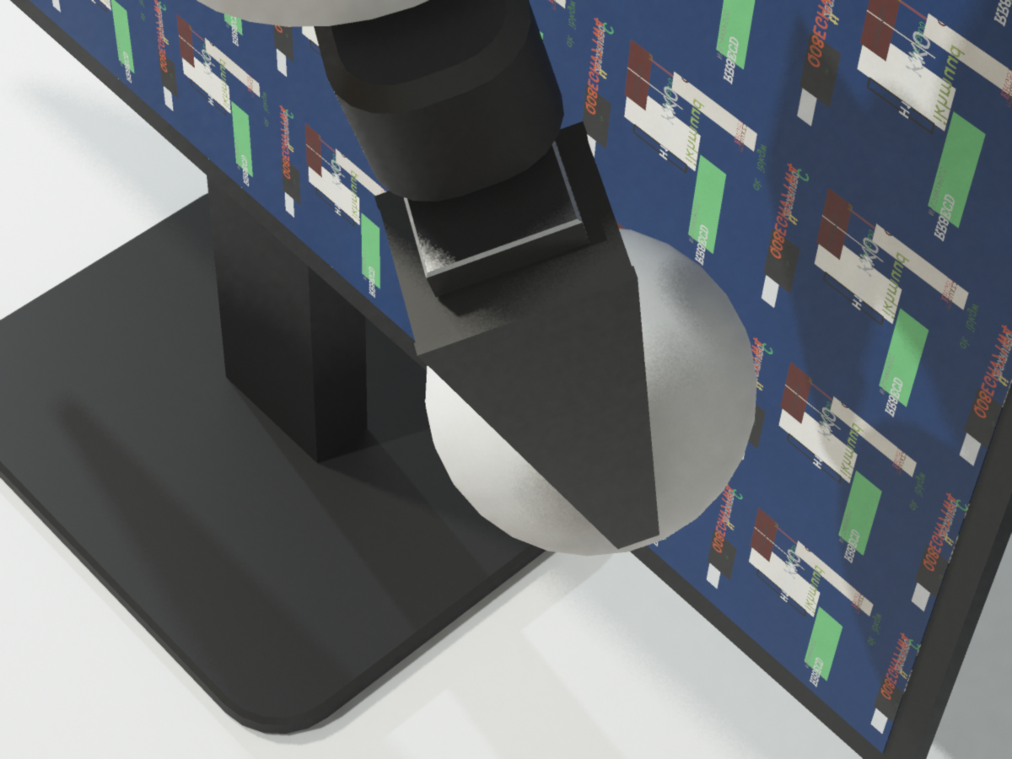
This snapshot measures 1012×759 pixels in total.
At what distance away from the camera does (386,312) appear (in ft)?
2.374

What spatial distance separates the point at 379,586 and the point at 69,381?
15.3cm

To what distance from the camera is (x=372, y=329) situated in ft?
2.972

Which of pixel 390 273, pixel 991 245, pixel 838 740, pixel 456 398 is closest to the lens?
pixel 456 398

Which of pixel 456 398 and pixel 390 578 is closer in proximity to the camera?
pixel 456 398

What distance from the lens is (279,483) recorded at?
33.80 inches

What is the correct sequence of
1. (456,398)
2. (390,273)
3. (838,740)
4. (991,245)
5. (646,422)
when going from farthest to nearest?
(838,740), (390,273), (991,245), (456,398), (646,422)

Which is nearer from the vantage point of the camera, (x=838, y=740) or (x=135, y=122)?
(x=838, y=740)

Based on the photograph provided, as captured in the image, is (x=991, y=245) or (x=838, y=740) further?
(x=838, y=740)

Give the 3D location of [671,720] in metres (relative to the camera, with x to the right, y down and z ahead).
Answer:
(0.059, 0.121, 0.814)

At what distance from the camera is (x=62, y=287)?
91.3 centimetres

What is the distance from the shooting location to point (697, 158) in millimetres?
547

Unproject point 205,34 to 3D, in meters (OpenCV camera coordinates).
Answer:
(-0.094, -0.108, 0.714)

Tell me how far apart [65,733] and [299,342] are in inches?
6.29

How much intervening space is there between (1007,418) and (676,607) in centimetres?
34.4

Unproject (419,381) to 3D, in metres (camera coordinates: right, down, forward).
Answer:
(-0.034, 0.001, 0.891)

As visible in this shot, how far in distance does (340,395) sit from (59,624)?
131 millimetres

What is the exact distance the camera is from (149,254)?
926 millimetres

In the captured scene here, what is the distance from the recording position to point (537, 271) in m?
0.331

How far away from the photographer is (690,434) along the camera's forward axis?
0.436m

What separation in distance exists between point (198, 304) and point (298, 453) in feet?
0.278

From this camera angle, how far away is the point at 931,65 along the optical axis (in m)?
0.466

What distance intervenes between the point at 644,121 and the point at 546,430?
20.0cm
